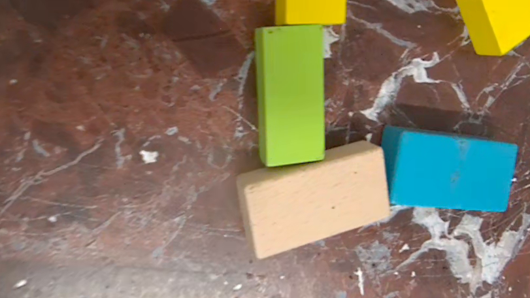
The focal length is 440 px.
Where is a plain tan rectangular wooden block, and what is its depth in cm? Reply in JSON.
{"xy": [312, 200], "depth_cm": 17.6}
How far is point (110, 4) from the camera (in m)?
0.162
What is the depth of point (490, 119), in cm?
20.9
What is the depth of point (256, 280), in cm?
19.0
